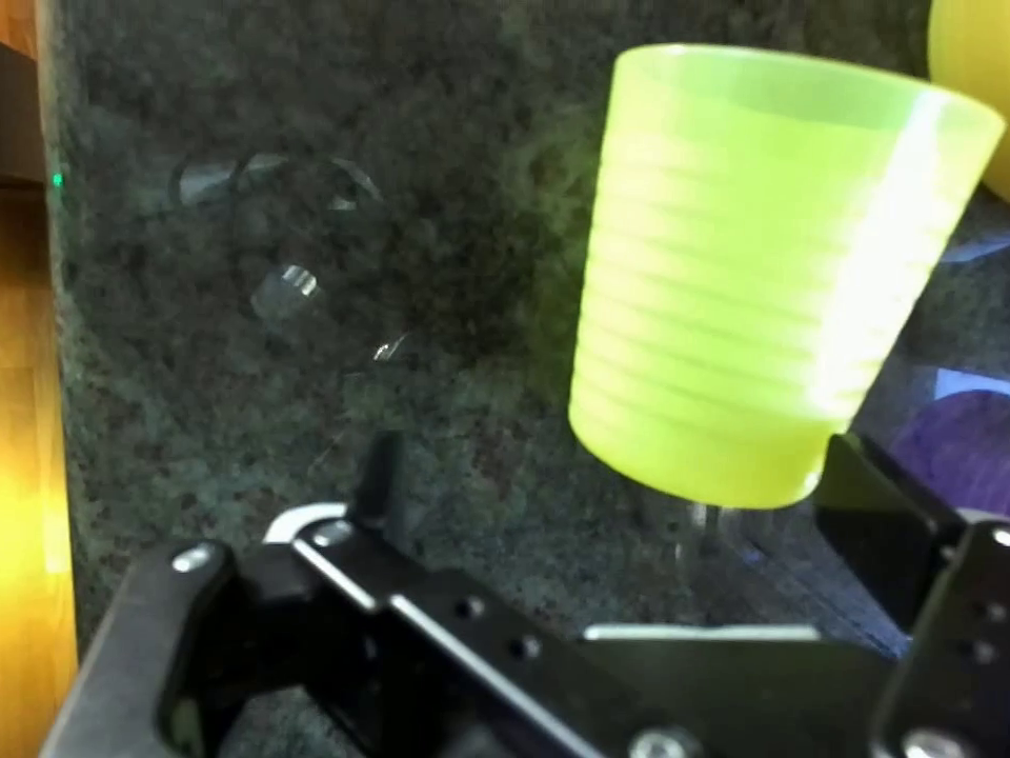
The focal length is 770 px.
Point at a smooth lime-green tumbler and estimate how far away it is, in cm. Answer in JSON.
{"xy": [792, 164], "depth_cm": 12.4}
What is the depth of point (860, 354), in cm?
14.3
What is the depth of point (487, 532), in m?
0.212
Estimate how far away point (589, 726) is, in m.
0.072
